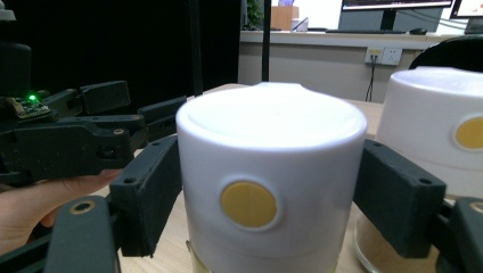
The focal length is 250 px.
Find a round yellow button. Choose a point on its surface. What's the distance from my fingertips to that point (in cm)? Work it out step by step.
Where the fingertips would meet: pixel (260, 150), depth: about 11.2 cm
Round yellow button: pixel (248, 205), depth: about 6.8 cm
Forward = object depth - fingertip depth = 6.8 - 11.2 = -4.4 cm
Right of the fingertips: about -0.7 cm
Down from the fingertips: about 1.3 cm
Straight-line distance = sqrt(forward^2 + right^2 + down^2) = sqrt((-4.4)^2 + (-0.7)^2 + 1.3^2) = 4.6 cm
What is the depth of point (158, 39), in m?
1.39
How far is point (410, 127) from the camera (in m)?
0.12
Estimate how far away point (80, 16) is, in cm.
103.8
